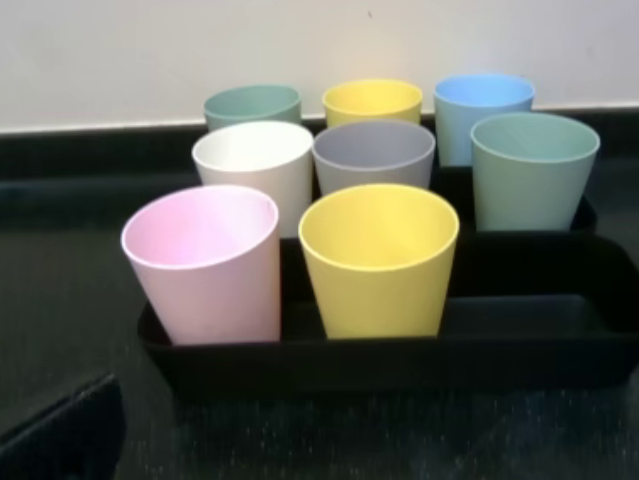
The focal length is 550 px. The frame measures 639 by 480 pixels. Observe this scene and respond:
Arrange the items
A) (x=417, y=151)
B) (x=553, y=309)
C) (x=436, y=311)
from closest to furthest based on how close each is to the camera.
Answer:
(x=436, y=311)
(x=553, y=309)
(x=417, y=151)

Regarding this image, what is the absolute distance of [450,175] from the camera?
39.4cm

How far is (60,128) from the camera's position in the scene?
1.698ft

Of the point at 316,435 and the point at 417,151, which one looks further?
the point at 417,151

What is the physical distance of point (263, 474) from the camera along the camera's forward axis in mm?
250

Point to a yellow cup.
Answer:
[380, 256]

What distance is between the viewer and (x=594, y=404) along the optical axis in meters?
0.263

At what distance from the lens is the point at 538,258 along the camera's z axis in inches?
12.50

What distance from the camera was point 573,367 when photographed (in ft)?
0.849

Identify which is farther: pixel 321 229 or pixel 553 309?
pixel 553 309

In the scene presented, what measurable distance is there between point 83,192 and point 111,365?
23.7 centimetres

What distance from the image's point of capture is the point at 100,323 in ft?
1.159

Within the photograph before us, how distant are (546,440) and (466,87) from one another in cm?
27.7

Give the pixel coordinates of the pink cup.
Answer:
[205,262]

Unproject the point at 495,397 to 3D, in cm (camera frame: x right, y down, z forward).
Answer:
(9.0, 8.0, 27.3)

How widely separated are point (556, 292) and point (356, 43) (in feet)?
0.839

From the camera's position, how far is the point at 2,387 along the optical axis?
315 mm

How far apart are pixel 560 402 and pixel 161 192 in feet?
1.202

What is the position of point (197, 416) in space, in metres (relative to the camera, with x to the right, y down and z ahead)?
(-0.061, 0.090, 0.283)
